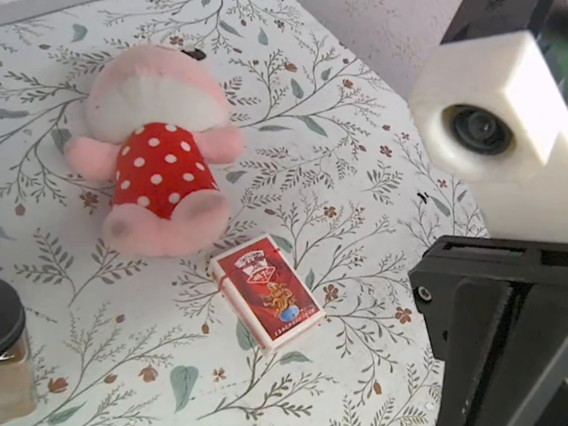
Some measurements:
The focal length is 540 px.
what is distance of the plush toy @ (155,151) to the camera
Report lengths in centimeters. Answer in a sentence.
From where the picture was taken, the plush toy @ (155,151) is about 46.7 centimeters away.
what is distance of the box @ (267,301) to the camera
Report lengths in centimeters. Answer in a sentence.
From where the picture was taken, the box @ (267,301) is about 46.7 centimeters away.
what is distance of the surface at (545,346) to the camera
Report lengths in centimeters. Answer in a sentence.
From where the picture was taken, the surface at (545,346) is about 13.8 centimeters away.
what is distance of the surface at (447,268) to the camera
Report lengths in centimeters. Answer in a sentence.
From where the picture was taken, the surface at (447,268) is about 18.3 centimeters away.
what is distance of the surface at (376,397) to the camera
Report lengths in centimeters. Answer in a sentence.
From where the picture was taken, the surface at (376,397) is about 46.0 centimeters away.
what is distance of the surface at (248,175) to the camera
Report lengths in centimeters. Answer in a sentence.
From where the picture was taken, the surface at (248,175) is about 56.4 centimeters away.
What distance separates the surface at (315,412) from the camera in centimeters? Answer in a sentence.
Measured from the camera, the surface at (315,412) is 44.1 centimeters away.
